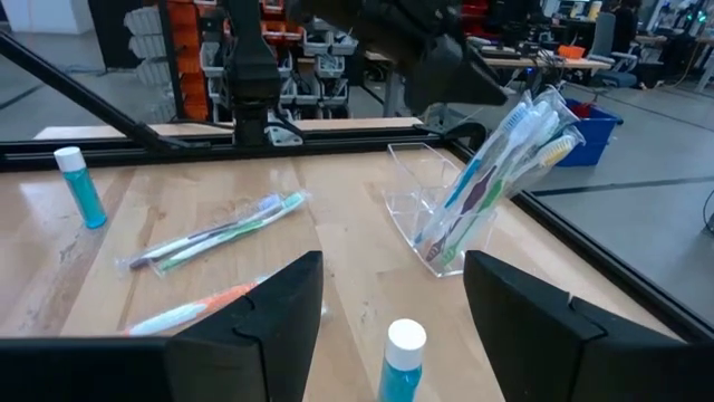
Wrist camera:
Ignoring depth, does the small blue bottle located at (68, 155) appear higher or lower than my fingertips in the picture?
In the picture, the small blue bottle located at (68, 155) appears higher than the fingertips.
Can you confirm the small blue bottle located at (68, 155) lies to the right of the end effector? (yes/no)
No
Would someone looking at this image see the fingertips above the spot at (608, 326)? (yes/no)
Yes.
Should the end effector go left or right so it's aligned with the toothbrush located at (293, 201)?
Left.
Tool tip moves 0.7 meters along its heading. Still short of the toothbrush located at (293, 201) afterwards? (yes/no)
No
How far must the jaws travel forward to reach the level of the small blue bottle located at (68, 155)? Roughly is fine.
About 27 centimeters along the axis.
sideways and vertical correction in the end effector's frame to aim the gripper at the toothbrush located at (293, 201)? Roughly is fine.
It's 10 centimeters left and 11 centimeters down in the gripper's frame.
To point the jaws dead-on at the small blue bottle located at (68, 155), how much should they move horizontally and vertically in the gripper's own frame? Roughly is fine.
It's 32 centimeters left and 3 centimeters down.
